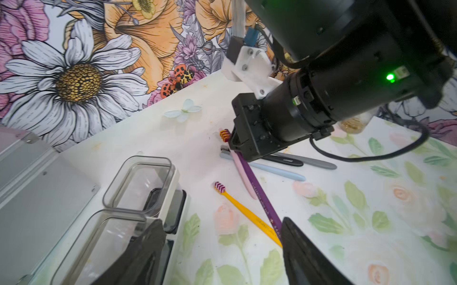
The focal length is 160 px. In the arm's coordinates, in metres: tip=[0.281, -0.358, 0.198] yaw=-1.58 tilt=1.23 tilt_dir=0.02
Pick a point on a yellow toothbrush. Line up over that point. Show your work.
Yellow toothbrush: at (219, 187)
Spot straight below the gripper: (233, 271)
Gap right in the picture ≈ -0.022 m
Gap up in the picture ≈ 0.120 m
Picture right, in the arm's axes = (cos(yaw), sin(yaw)) = (cos(-1.58), sin(-1.58)) = (-0.009, -1.000)
Picture up, in the arm's axes = (-sin(yaw), cos(yaw)) = (1.000, -0.009)
Move = gap right × picture right + gap up × picture up = -0.022 × (-0.009, -1.000) + 0.120 × (1.000, -0.009) = (0.120, 0.021) m
Goal = tip + move = (0.281, -0.358) + (0.120, 0.021) = (0.401, -0.337) m
Distance to move = √(0.120² + 0.021²) = 0.122 m
Lined up to begin with (within 0.02 m)? 0.122 ≥ 0.02, so no
